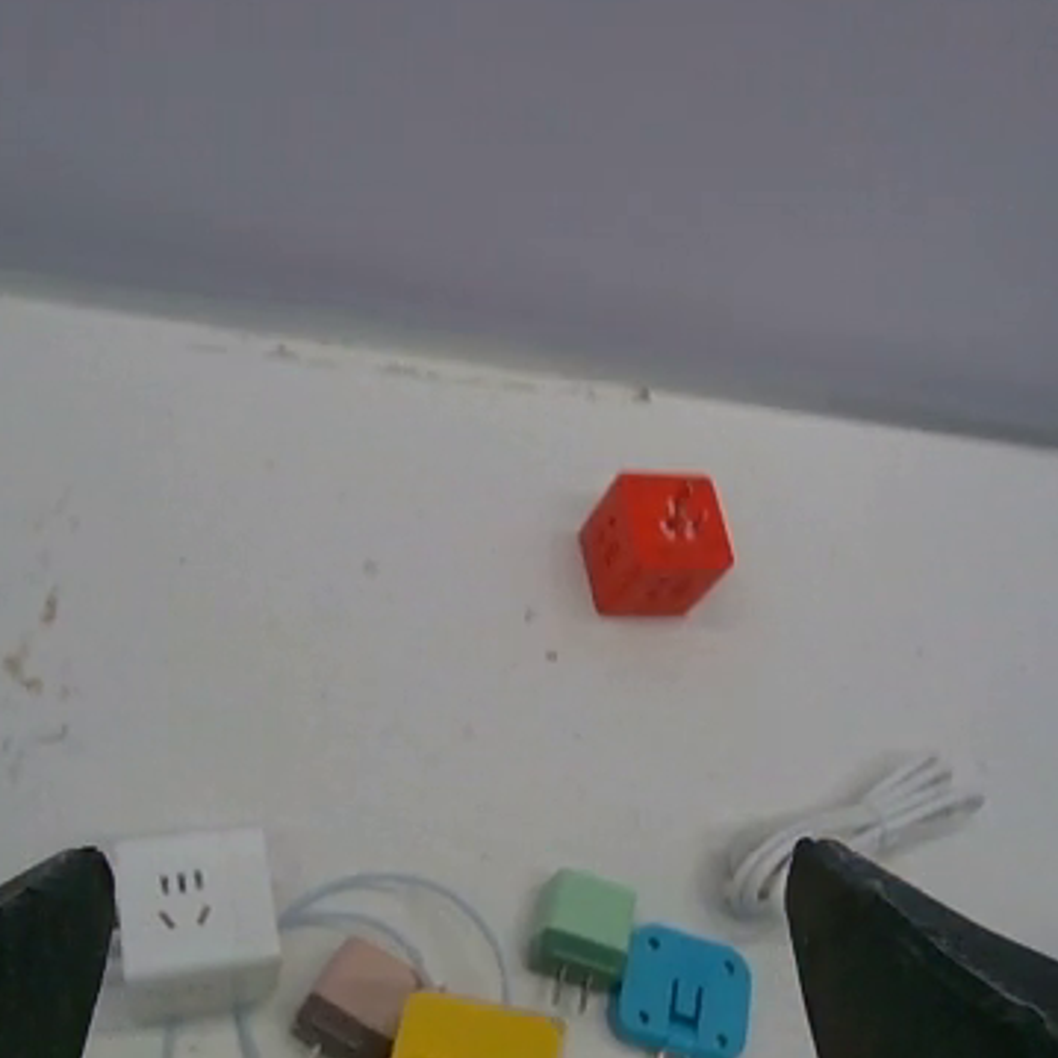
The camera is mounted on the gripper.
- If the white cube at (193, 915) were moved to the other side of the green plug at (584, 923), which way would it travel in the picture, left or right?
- Right.
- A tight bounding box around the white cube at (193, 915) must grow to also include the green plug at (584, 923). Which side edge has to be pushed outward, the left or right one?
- Right.
